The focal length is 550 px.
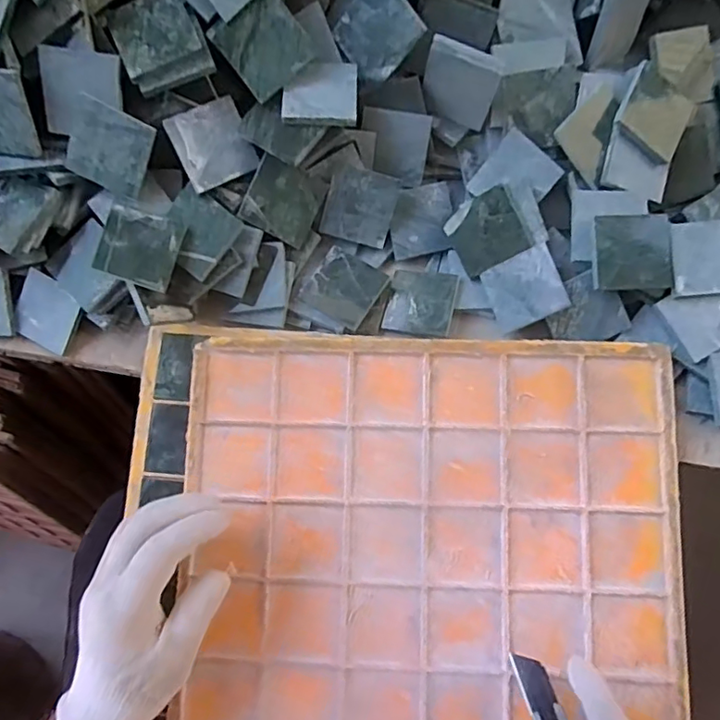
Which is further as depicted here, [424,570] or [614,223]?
[614,223]

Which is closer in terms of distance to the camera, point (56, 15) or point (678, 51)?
point (56, 15)

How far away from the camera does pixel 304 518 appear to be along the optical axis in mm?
367

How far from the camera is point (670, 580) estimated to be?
0.34m

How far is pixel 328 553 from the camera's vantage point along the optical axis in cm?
35.8

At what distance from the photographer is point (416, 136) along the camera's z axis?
425 millimetres

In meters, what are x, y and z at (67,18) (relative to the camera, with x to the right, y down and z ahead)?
(-0.182, -0.206, 0.368)

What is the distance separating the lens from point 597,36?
1.356 feet

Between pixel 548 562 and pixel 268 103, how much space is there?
35.8cm

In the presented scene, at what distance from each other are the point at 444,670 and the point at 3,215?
1.422 ft

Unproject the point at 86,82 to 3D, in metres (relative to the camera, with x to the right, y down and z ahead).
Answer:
(-0.173, -0.171, 0.371)

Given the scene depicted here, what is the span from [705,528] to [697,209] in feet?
2.26

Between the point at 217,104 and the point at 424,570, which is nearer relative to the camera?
the point at 424,570

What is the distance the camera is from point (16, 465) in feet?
1.84

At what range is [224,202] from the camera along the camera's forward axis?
40.6cm

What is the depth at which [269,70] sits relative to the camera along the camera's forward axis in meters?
0.39

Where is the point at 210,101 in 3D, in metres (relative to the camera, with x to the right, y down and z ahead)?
(-0.101, -0.168, 0.393)

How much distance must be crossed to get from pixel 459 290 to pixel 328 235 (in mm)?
105

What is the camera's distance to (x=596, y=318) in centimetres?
39.8

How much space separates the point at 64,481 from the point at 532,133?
0.59 metres

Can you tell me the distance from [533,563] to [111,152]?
38.9cm
